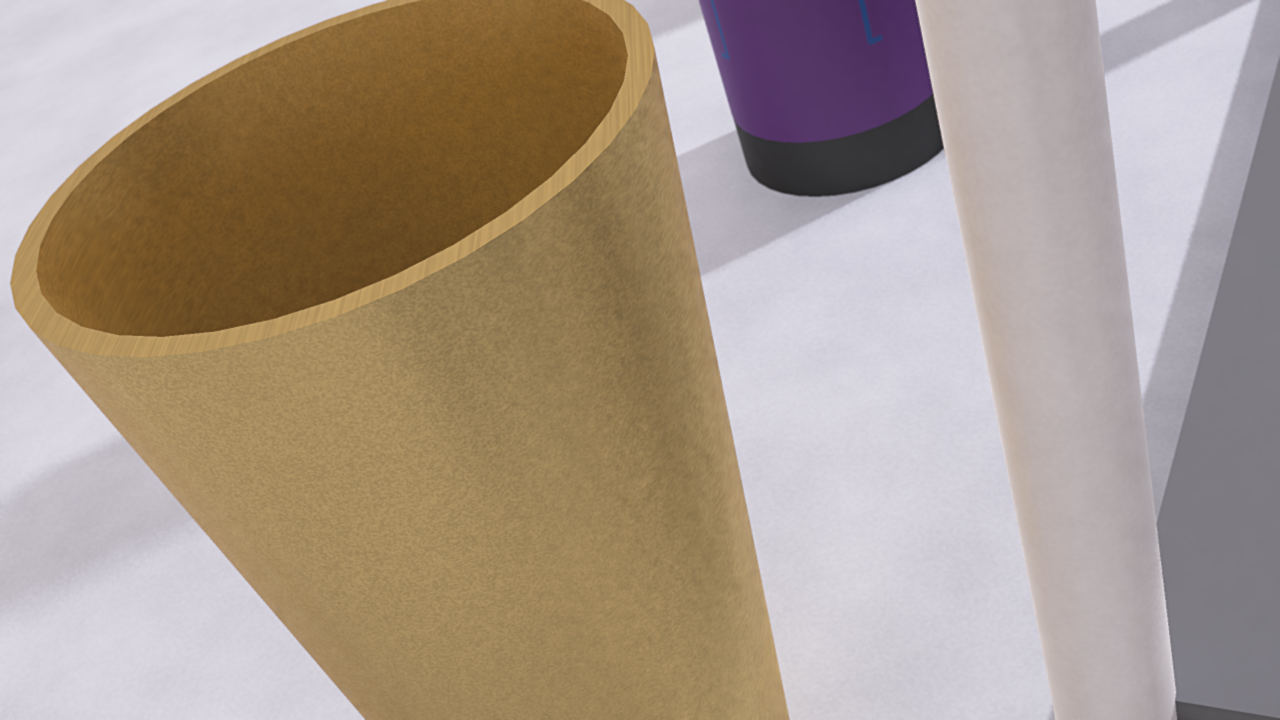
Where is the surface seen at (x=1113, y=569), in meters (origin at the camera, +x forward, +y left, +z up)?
(0.170, -0.055, -0.024)

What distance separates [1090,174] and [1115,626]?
63 mm

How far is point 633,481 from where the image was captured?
162 millimetres

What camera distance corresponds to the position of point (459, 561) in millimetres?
155

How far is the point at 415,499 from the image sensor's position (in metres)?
0.148

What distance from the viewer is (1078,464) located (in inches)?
6.29

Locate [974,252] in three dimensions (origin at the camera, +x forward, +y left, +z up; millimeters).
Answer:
(149, -34, 11)

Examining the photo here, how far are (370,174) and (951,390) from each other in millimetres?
123

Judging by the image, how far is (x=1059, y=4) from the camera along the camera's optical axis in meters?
0.128

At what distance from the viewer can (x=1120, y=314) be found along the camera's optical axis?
5.94 inches

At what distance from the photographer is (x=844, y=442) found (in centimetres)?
27.0

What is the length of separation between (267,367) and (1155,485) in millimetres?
160

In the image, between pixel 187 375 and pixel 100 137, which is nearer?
pixel 187 375

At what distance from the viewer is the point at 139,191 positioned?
182mm

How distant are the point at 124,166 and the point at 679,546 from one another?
8.3 centimetres

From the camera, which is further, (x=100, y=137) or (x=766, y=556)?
(x=100, y=137)

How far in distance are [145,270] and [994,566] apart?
5.45 inches

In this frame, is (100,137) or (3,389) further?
(100,137)

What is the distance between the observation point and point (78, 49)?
1.922 ft

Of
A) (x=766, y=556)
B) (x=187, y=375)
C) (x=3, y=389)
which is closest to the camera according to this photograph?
(x=187, y=375)

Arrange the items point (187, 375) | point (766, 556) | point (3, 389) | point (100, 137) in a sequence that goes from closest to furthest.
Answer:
point (187, 375), point (766, 556), point (3, 389), point (100, 137)

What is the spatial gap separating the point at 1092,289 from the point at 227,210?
0.111 metres

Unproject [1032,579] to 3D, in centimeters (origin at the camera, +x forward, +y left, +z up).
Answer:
(17.9, -4.8, -2.7)
